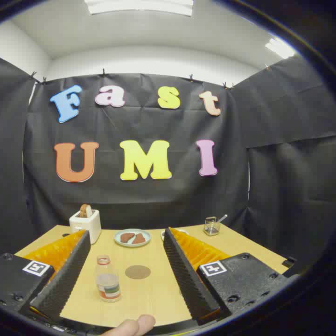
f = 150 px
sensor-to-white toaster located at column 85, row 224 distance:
58.6 cm.
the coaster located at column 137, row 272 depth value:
42.7 cm.
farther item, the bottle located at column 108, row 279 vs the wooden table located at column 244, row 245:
The wooden table.
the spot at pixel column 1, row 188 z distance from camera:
49.0 cm.
